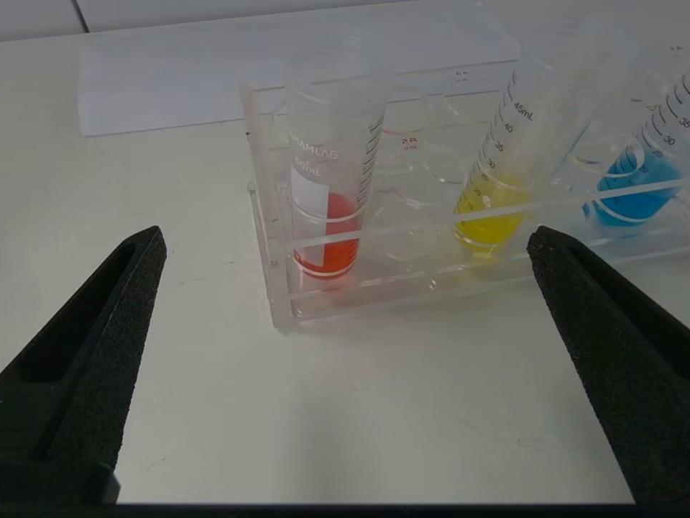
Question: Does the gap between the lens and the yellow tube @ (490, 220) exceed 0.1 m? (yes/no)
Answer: Yes.

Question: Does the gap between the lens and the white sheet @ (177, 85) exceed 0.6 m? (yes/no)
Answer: No.

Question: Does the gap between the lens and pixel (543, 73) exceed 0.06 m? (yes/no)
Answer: Yes.

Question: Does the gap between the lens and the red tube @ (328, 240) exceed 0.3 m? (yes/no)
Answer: No.

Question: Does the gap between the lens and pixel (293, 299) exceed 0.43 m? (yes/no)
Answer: No.

